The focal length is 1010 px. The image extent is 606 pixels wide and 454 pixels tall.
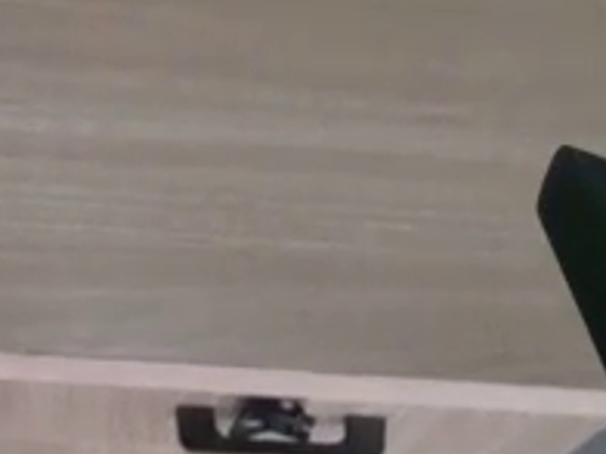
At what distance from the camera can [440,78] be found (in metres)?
0.556

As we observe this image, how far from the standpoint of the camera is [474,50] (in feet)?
1.874

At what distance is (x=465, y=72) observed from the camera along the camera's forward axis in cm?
56.2

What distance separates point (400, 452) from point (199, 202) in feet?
0.623

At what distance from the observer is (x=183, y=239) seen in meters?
0.474

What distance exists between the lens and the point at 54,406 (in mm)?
524

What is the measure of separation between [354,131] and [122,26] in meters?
0.134

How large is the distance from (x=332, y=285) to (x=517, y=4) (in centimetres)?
21.4

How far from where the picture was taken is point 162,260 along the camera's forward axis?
466mm

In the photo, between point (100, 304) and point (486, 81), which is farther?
point (486, 81)

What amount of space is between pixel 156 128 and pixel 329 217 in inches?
3.77

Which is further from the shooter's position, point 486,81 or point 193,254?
point 486,81

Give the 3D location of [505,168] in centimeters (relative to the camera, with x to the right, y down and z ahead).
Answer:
(9.5, -2.9, 53.4)

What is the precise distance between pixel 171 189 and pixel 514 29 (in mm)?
217

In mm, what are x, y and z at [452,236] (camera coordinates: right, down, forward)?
(67, 5, 506)

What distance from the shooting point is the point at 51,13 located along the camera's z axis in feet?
1.742

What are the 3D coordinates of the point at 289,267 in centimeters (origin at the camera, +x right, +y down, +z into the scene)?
(-0.8, 1.9, 47.8)

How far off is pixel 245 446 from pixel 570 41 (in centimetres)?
27.7

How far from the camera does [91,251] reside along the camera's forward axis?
0.461m

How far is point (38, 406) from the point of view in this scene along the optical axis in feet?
1.718
